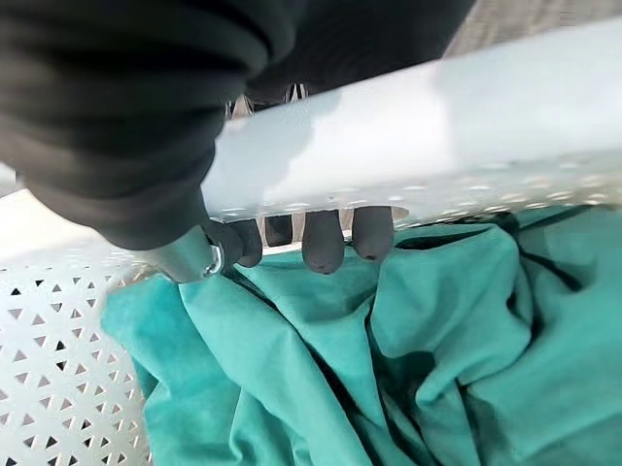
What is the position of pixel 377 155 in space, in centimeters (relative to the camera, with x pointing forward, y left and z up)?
(6.1, -1.6, 1.8)

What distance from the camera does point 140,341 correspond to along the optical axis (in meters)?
0.155

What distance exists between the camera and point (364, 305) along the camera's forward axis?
0.137m

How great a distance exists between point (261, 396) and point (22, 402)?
123 mm

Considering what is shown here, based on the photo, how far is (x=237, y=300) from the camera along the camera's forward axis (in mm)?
143

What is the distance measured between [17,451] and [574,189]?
0.251m

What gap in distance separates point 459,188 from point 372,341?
0.280 feet

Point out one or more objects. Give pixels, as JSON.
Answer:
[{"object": "teal cloth", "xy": [369, 369]}]

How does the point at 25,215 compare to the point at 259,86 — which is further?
the point at 25,215

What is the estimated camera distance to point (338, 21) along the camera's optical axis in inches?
2.08

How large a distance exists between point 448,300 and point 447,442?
0.198 ft

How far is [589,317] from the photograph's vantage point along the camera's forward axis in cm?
11.6

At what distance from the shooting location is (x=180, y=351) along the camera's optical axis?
0.161 metres

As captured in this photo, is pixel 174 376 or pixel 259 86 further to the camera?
pixel 174 376

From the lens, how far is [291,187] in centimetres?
7.0

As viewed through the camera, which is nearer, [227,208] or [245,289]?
[227,208]

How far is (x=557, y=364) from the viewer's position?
12.0cm

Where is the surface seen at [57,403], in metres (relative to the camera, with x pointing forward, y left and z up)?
(0.165, 0.128, -0.085)
